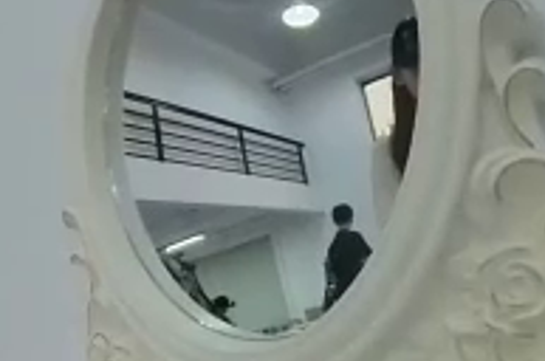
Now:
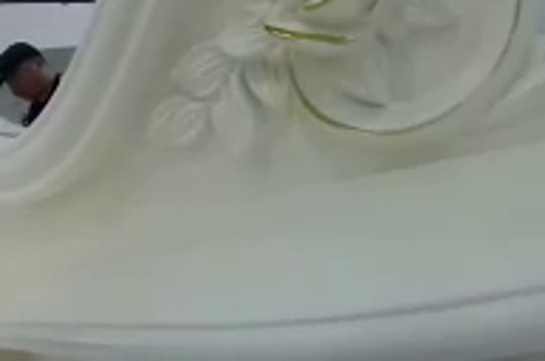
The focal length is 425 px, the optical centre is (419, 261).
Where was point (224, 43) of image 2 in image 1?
[449, 322]
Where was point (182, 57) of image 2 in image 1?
[415, 324]
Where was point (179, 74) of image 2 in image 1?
[413, 335]
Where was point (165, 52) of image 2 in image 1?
[404, 320]
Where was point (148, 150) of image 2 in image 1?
out of view
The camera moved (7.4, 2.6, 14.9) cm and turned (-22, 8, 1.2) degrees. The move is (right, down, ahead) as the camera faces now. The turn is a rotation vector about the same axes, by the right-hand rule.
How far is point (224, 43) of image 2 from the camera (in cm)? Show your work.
Match in image 1: (449, 322)
Lens distortion: too large to triangulate
Estimated depth ≈ 19.3 cm
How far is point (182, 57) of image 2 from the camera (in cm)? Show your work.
Match in image 1: (415, 324)
Lens distortion: too large to triangulate
Estimated depth ≈ 20.0 cm
